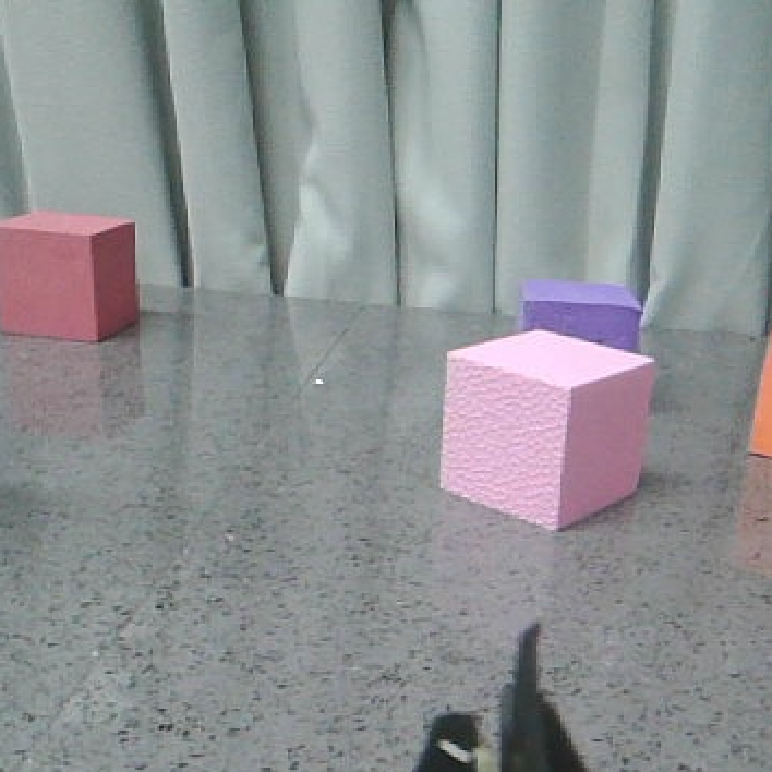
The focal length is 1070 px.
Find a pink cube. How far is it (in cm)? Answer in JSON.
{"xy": [548, 428], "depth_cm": 40.7}
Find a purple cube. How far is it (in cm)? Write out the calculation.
Position in the image: (581, 315)
Edge pixels: (520, 296), (639, 321)
Size in pixels = √((639 − 520)² + (321 − 296)²) = 122 px
Actual size ≈ 6.1 cm
Depth = focal length × actual size ÷ size in pixels = 1070 × 6.1 ÷ 122 = 53.5 cm
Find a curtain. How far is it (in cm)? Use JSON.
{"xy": [441, 131], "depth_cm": 72.4}
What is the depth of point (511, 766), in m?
0.099
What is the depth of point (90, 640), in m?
0.322
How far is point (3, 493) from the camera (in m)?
0.414
